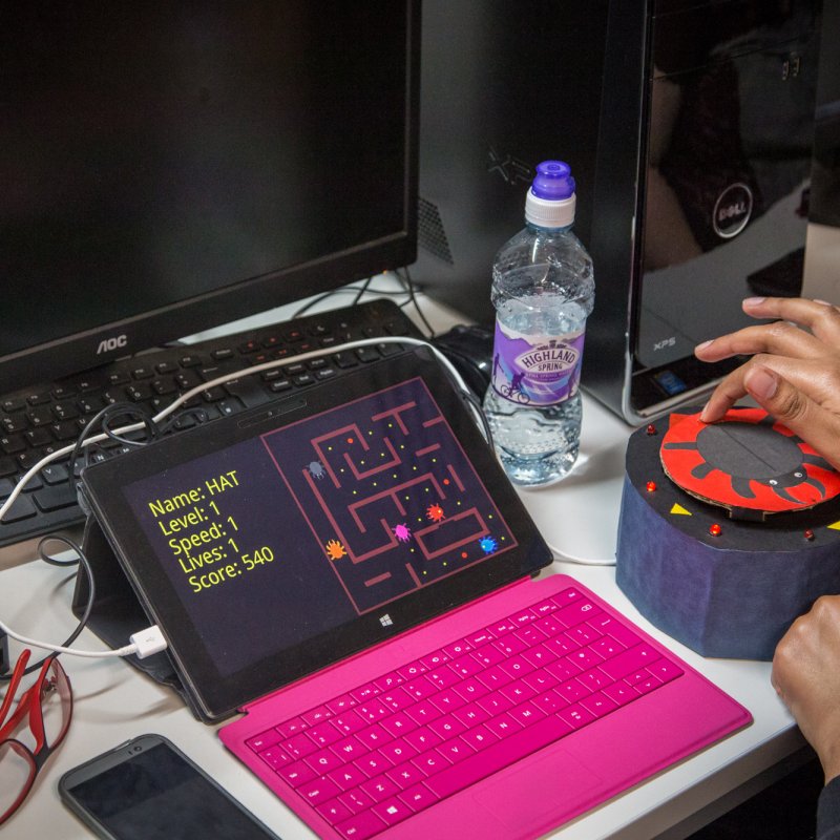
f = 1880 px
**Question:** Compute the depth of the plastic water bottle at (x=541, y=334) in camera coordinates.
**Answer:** 130 centimetres from the camera.

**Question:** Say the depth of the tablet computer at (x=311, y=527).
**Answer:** The tablet computer at (x=311, y=527) sits about 120 centimetres away.

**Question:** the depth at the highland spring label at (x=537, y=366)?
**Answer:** That's 129 centimetres.

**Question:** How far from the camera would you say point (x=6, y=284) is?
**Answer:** Around 123 centimetres.

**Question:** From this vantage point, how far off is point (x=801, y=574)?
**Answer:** The depth is 117 centimetres.

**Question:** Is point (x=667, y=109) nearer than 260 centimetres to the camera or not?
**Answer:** yes

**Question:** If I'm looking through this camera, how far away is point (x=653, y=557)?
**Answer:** Roughly 120 centimetres from the viewpoint.

